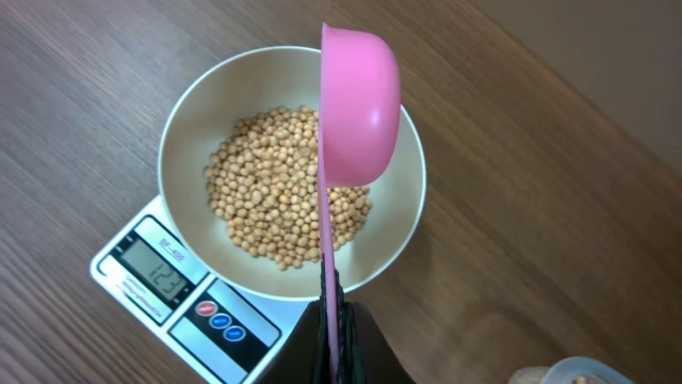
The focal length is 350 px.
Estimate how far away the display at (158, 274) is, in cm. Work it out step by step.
Physical size ≈ 5.0 cm
Endpoints: (130, 247), (177, 291)
Apparent size = √((177 − 130)² + (291 − 247)²) = 64 px
Distance from the camera = focal length × physical size / apparent size = 350 × 5.0 / 64 = 27.3 cm
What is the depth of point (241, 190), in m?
0.26
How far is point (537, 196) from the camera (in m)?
0.37
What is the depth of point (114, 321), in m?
0.26
